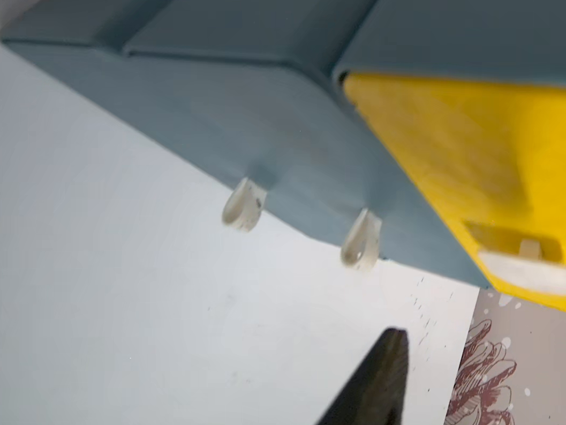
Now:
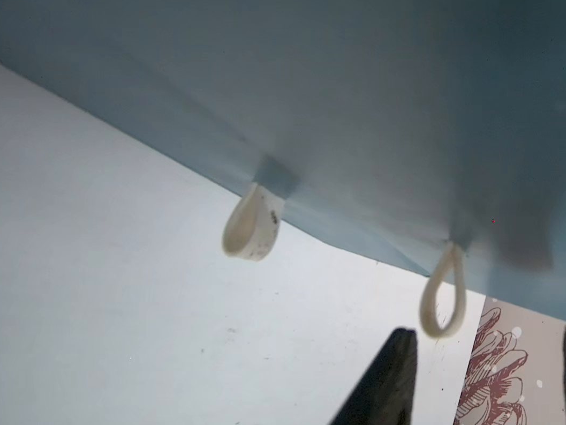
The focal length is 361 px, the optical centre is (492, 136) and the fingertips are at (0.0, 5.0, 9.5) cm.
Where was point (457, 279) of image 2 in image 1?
[369, 230]
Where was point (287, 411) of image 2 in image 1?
[276, 373]
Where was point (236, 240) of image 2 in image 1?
[230, 216]
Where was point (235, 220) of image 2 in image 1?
[231, 204]
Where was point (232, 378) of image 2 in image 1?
[230, 337]
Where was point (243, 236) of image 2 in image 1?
[235, 213]
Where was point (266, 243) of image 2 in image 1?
[252, 219]
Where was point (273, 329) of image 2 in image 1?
[263, 302]
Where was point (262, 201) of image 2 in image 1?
[250, 191]
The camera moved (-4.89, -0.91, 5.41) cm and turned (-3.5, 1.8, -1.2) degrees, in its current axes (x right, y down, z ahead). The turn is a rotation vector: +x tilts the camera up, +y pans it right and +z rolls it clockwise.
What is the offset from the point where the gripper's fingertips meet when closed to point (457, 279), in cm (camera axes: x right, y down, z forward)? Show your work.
Match in image 1: (369, 230)
Lens distortion: small
Without the rotation = (369, 230) rotated by (3.5, -1.8, 1.2) degrees = (356, 205)
Disparity in x = 356 - 457 = -101 px
Pixels from centre = 356 - 492 = -136 px
Depth = (focal length · move right - pixels from centre · move ahead) / disparity = (361 · (-4.89) - (-136) · 5.41) / (-101) = (-1765.29 - (-735.76)) / (-101) = -1029.53 / (-101) = 10.2 cm
Right of the camera ≈ -1.0 cm
Down from the camera ≈ 3.8 cm
From the fingertips = (right, down, depth) - fingertips = (-1.0, 3.8, 10.2) - (0.0, 5.0, 9.5) = (-1.0, -1.2, 0.7) cm
Between the fingers? maybe
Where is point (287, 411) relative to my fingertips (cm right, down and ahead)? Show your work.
Match in image 1: (276, 373)
Lens distortion: small
Without the rotation = (276, 373) rotated by (3.5, -1.8, 1.2) degrees = (264, 342)
Disparity in y = 342 - 411 = -69 px
Pixels from centre = 342 - 136 = 206 px
Depth = (focal length · move down - pixels from centre · move ahead) / disparity = (361 · (-0.91) - 206 · 5.41) / (-69) = (-328.51 - 1114.46) / (-69) = -1442.97 / (-69) = 20.9 cm
Right of the camera ≈ -11.9 cm
Down from the camera ≈ 14.9 cm
From the fingertips = (right, down, depth) - fingertips = (-11.9, 14.9, 20.9) - (0.0, 5.0, 9.5) = (-11.9, 9.9, 11.4) cm
Between the fingers? no
